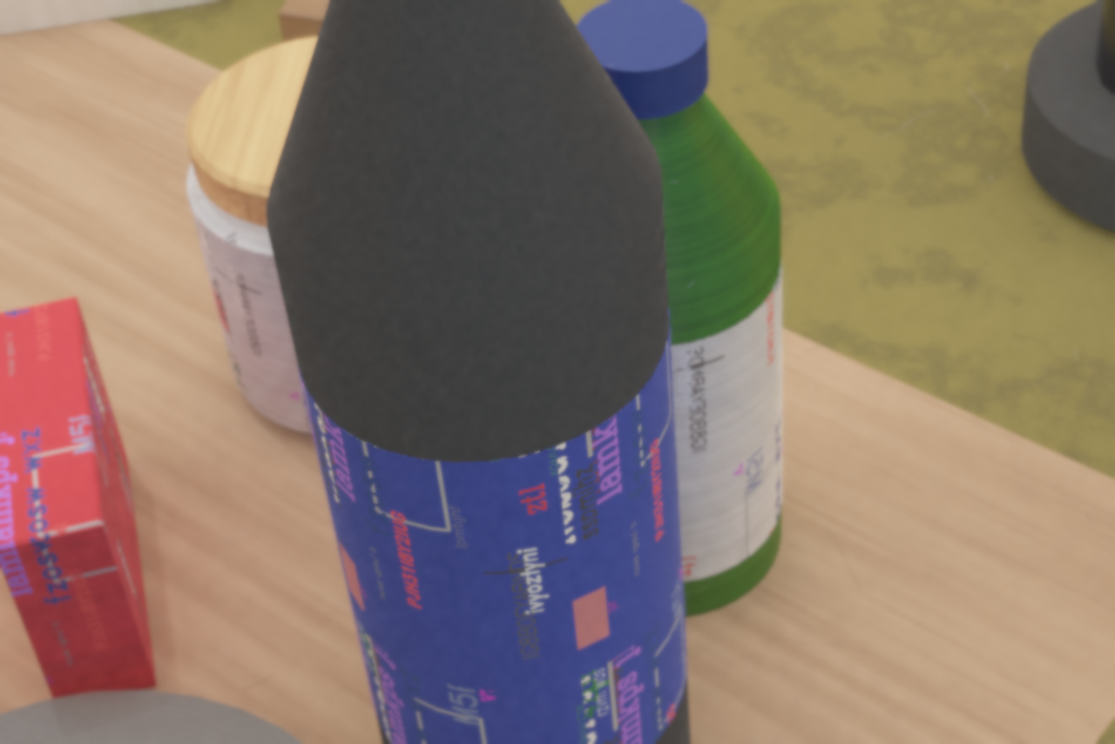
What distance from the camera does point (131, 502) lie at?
1.947 ft

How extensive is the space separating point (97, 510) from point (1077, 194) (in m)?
0.33

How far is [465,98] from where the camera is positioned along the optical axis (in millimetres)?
352

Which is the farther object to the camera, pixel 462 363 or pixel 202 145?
pixel 202 145

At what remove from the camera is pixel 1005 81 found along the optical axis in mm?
715

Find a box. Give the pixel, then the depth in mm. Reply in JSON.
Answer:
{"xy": [69, 508], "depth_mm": 508}

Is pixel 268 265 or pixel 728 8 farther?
pixel 728 8

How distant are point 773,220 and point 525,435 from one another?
0.12 m

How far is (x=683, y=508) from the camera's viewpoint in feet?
1.71

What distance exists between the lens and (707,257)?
0.47 m

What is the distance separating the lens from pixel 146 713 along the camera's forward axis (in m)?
0.52

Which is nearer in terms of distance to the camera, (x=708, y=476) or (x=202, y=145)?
(x=708, y=476)

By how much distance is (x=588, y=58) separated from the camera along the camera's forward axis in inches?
14.64

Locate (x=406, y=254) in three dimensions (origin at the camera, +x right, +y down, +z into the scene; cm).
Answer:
(-2.7, -2.1, 36.2)

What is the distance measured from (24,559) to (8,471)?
0.03 metres

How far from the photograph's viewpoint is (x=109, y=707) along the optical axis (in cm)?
52.5

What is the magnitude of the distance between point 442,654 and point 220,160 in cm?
18.3

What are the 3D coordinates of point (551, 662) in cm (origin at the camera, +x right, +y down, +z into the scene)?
(-0.1, 6.1, 43.3)
